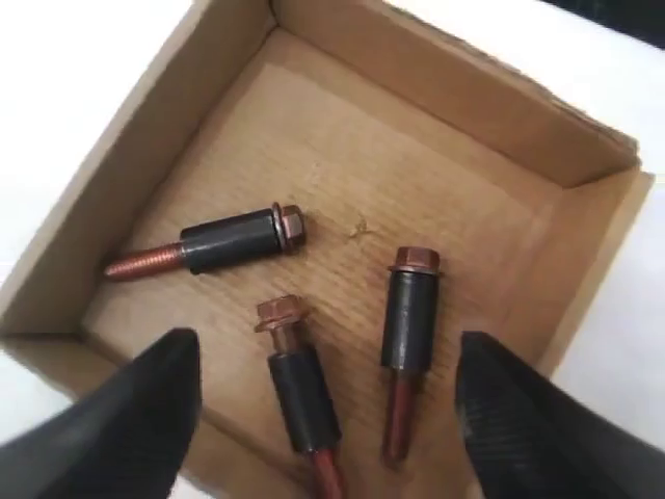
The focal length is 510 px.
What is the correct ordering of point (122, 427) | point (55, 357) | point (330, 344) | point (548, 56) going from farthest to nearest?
point (548, 56), point (330, 344), point (55, 357), point (122, 427)

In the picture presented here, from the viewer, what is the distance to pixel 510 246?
20.2 centimetres

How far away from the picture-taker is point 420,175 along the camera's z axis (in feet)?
0.678

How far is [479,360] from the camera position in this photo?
0.101 meters

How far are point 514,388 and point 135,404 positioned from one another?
64 millimetres

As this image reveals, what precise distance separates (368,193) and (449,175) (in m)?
0.034

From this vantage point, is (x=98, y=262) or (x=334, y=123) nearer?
(x=98, y=262)

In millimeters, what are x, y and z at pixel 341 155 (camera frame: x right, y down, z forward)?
(3, -29, 208)

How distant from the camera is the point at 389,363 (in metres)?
0.180

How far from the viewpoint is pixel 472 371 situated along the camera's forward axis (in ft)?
0.342

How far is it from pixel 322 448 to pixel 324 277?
0.061 meters

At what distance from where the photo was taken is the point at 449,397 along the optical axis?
0.192 metres

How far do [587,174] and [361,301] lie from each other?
9.4 cm

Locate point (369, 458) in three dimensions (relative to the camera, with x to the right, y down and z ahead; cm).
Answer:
(1.3, 8.5, 18.8)

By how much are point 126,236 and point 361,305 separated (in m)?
0.094

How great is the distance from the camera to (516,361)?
101 mm

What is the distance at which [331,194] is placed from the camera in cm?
20.6

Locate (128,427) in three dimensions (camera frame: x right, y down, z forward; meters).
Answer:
(-0.030, 0.030, 0.076)

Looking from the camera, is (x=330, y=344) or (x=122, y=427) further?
(x=330, y=344)

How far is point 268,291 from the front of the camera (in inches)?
7.85

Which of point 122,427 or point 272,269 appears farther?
point 272,269

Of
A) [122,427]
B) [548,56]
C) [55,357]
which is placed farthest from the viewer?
[548,56]
